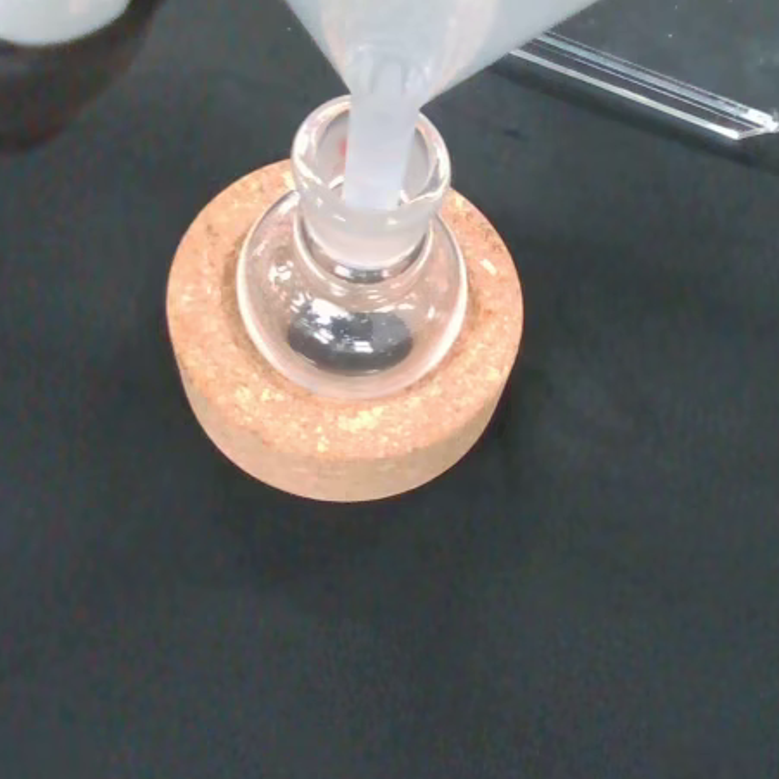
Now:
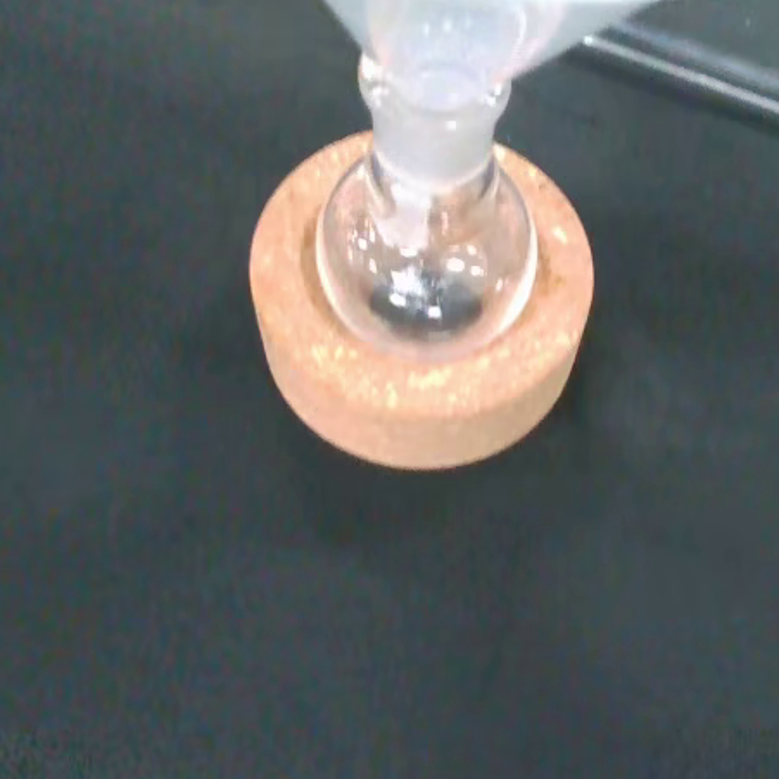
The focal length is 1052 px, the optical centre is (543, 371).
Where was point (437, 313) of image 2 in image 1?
[367, 349]
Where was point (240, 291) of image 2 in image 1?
[159, 324]
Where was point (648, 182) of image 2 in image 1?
[573, 199]
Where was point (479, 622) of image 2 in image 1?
[413, 657]
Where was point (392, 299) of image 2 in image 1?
[318, 337]
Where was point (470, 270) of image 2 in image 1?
[399, 305]
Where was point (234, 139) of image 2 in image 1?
[146, 157]
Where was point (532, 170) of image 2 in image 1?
[459, 199]
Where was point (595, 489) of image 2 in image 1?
[525, 517]
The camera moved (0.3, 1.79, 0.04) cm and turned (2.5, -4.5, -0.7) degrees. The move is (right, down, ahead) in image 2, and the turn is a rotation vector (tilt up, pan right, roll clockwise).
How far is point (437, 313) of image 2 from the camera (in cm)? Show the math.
Same point in image 1: (367, 349)
Lens distortion: small
Corrected for the turn = (367, 349) rotated by (-2.5, 4.5, 0.7) degrees = (451, 393)
Disparity in y = 393 - 313 = 80 px
Pixels from centre = 393 - 371 = 22 px
Depth = (focal length * move down - pixels from centre * move ahead) / disparity = (1052 * 1.79 - 22 * 0.04) / 80 = (1883.08 - 0.88) / 80 = 1882.2 / 80 = 23.5 cm
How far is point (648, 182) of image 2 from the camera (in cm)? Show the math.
Same point in image 1: (573, 199)
Lens distortion: small
Corrected for the turn = (573, 199) rotated by (-2.5, 4.5, 0.7) degrees = (657, 246)
Disparity in y = 246 - 182 = 64 px
Pixels from centre = 246 - 371 = -125 px
Depth = (focal length * move down - pixels from centre * move ahead) / disparity = (1052 * 1.79 - (-125) * 0.04) / 64 = (1883.08 - (-5)) / 64 = 1888.08 / 64 = 29.5 cm
